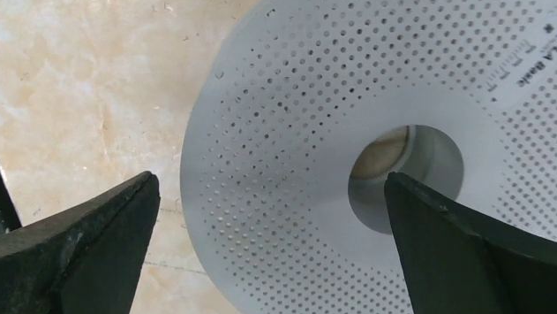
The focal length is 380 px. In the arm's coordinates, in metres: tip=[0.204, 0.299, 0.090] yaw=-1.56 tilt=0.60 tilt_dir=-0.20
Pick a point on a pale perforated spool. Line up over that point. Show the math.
Pale perforated spool: at (425, 34)
Going straight down, the gripper lands at: (270, 167)
Offset right in the picture ≈ 0.061 m
Offset up in the picture ≈ 0.054 m
Picture right, in the arm's axes = (cos(yaw), sin(yaw)) = (cos(-1.56), sin(-1.56)) = (0.011, -1.000)
Picture up, in the arm's axes = (-sin(yaw), cos(yaw)) = (1.000, 0.011)
Move = offset right · picture right + offset up · picture up = 0.061 · (0.011, -1.000) + 0.054 · (1.000, 0.011) = (0.055, -0.060) m
Goal = tip + move = (0.204, 0.299) + (0.055, -0.060) = (0.259, 0.239) m
Distance to move = √(0.055² + (-0.060)²) = 0.081 m
Lined up already (within 0.02 m)? 0.081 ≥ 0.02, so no
